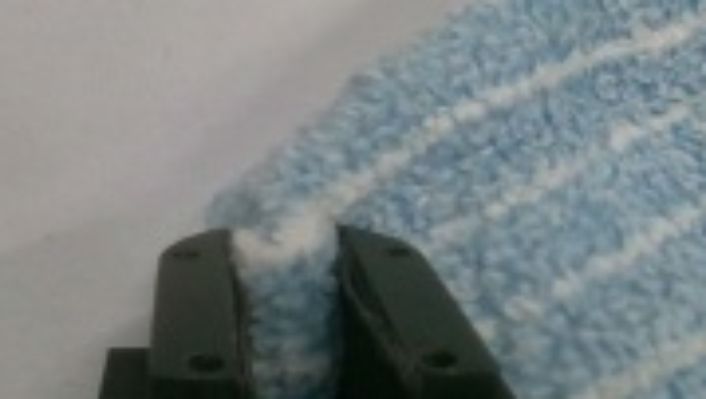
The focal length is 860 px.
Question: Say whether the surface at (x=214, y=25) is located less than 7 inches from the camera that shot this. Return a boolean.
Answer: true

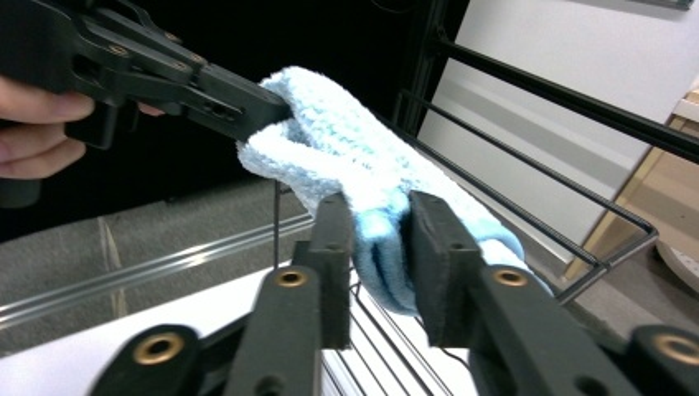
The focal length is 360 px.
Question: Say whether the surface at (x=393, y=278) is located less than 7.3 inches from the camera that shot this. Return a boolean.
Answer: true

